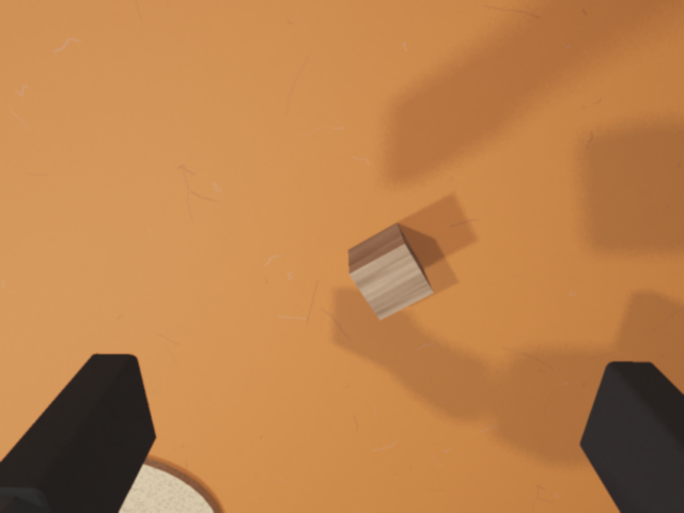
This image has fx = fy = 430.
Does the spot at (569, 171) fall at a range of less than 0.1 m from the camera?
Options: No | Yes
No
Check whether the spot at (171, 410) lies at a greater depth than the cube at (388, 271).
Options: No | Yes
Yes
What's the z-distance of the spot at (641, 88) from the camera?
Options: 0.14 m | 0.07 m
0.14 m
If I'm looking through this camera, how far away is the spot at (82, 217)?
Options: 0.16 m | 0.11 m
0.16 m
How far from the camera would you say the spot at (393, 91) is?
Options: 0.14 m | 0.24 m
0.14 m
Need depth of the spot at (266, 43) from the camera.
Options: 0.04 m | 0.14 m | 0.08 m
0.14 m
